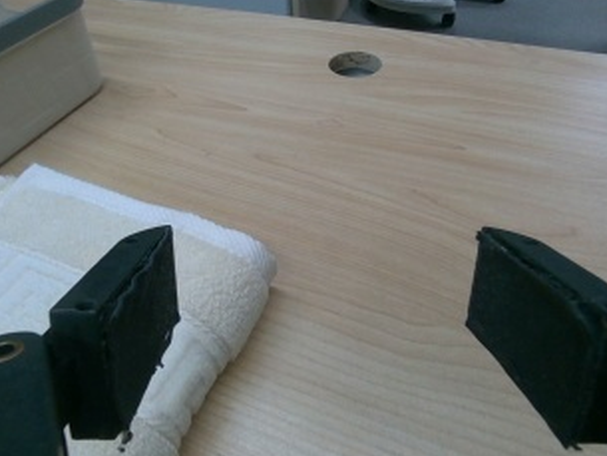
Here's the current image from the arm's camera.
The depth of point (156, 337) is 8.2cm.
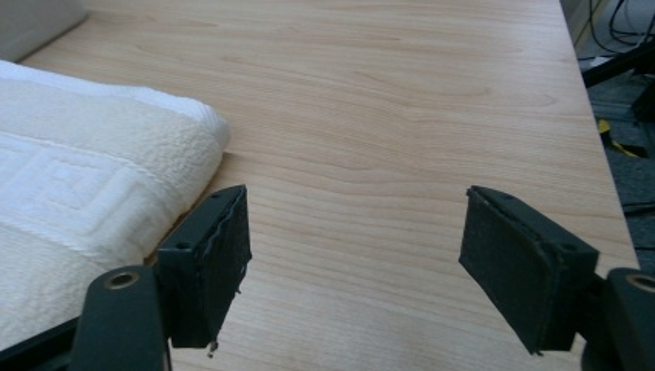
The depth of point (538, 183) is 18.1cm.
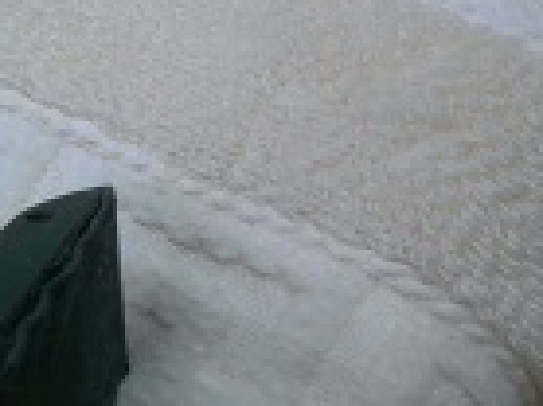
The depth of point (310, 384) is 9.4cm.
